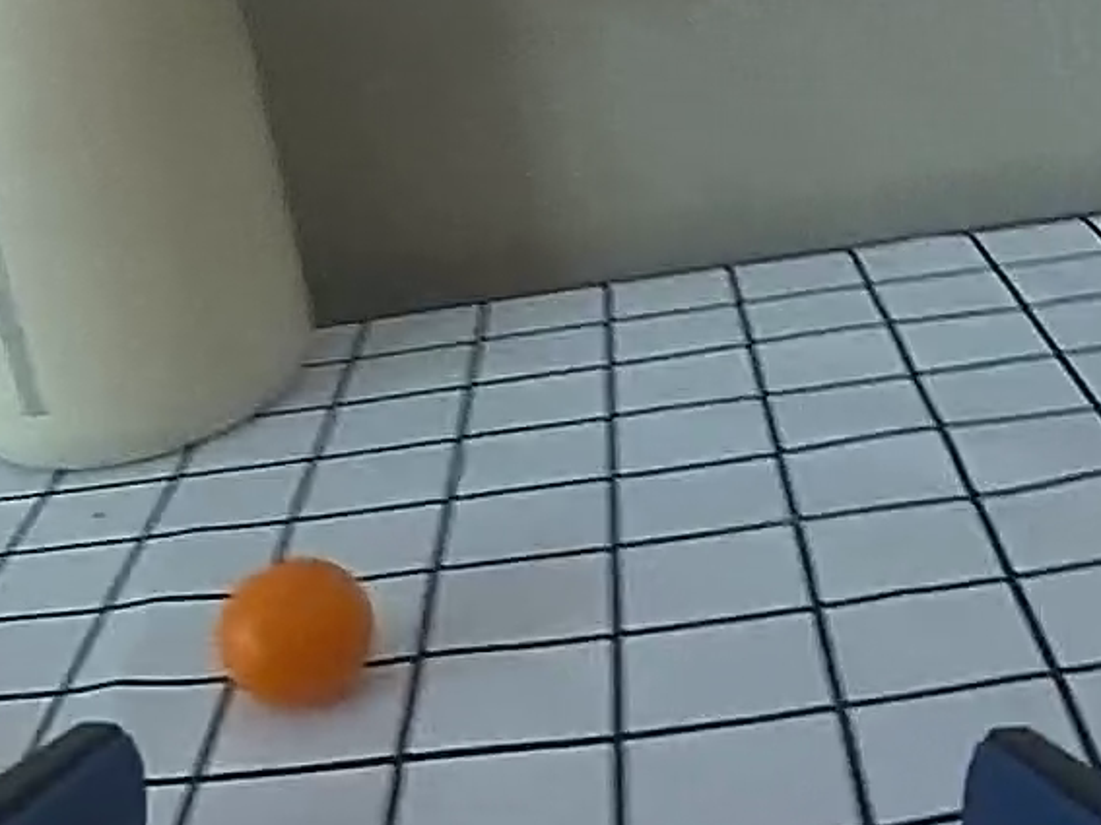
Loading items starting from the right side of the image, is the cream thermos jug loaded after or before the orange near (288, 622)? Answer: After.
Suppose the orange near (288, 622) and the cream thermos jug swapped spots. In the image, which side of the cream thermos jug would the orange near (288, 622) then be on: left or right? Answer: Left.
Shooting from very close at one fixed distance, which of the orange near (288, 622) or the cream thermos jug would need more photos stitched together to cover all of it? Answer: The cream thermos jug.
